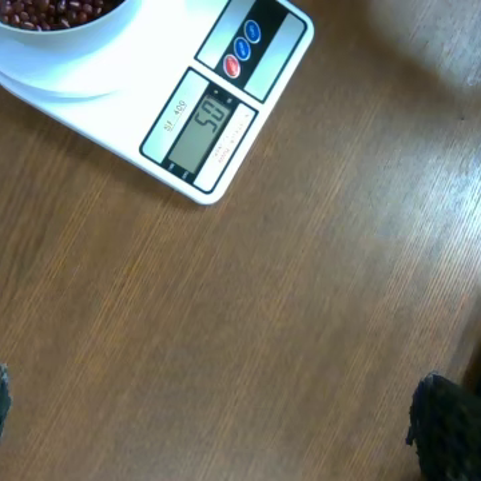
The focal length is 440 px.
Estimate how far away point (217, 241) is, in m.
0.302
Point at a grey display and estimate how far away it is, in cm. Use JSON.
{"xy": [209, 118], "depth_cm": 28.9}
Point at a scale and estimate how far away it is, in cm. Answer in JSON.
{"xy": [170, 94], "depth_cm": 28.4}
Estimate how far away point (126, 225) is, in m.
0.298
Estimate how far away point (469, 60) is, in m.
0.327
